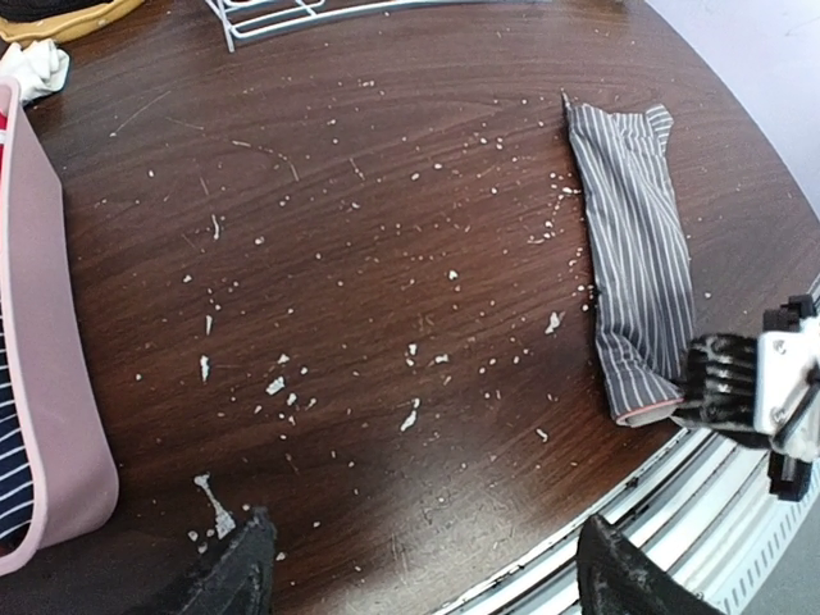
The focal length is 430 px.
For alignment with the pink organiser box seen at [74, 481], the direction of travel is left.
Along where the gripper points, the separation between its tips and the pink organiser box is 0.02 meters.
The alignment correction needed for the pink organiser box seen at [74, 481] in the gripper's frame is 0.13 meters left and 0.02 meters down.
